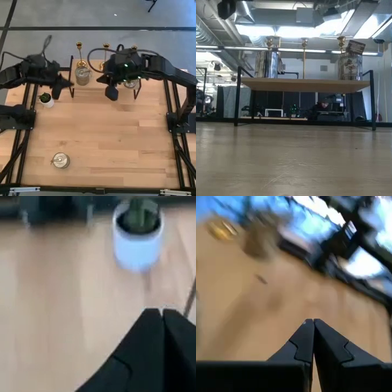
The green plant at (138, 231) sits 53.7 centimeters from the camera.
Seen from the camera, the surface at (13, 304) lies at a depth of 56.1 centimeters.
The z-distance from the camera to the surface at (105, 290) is 56.4 centimeters.
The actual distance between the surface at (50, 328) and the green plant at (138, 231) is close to 18.6 centimeters.
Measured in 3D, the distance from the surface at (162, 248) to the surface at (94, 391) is 55.3 centimeters.
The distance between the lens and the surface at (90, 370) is 50.6 centimeters.
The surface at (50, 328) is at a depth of 53.9 centimeters.
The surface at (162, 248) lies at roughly 59.8 centimeters from the camera.
